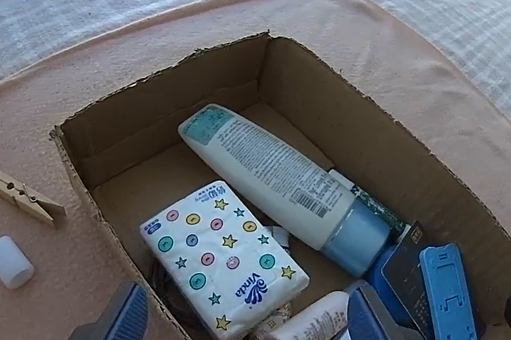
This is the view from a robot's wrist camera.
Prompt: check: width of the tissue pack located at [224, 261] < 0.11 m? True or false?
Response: True

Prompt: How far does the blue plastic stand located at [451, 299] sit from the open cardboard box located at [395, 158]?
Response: Roughly 0.096 m

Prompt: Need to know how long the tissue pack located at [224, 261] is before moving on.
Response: Roughly 0.074 m

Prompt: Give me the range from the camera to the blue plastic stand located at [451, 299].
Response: Roughly 0.204 m

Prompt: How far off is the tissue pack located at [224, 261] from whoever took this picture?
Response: Roughly 0.183 m

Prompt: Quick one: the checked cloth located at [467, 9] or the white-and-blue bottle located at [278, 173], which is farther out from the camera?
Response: The checked cloth

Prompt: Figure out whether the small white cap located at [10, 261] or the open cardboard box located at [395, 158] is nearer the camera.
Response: The small white cap

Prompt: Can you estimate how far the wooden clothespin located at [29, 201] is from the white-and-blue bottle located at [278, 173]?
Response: Roughly 0.155 m

